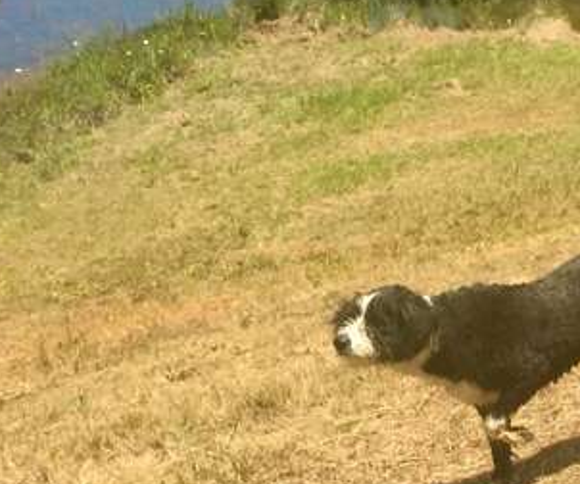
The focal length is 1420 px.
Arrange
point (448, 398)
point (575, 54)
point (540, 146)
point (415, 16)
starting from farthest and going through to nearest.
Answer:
point (415, 16), point (575, 54), point (540, 146), point (448, 398)

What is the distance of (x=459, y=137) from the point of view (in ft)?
45.9

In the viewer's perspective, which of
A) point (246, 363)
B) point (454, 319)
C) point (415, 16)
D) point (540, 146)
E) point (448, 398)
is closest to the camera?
point (454, 319)

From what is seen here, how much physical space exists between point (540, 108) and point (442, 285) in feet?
17.3

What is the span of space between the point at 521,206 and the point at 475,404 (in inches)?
251

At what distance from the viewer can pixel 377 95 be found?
616 inches

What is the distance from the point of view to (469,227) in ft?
37.6

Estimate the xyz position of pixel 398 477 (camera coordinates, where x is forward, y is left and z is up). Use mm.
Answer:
(6208, -452, -986)

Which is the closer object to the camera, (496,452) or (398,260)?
(496,452)

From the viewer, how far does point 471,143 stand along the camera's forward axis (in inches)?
538

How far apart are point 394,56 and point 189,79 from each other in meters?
2.51

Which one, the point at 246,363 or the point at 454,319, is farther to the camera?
the point at 246,363

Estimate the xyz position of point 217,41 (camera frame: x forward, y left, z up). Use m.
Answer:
(18.65, 0.94, 2.64)

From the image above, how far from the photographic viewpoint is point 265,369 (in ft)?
28.8

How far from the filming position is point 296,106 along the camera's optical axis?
15.7m

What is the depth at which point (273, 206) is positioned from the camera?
1280 centimetres

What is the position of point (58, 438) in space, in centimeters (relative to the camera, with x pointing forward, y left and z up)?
(820, 132, -112)

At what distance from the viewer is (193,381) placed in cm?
890

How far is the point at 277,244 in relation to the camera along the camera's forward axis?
1192cm

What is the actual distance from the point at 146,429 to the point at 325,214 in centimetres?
466

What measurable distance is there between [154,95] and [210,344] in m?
7.62

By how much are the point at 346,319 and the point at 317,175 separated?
27.5 ft
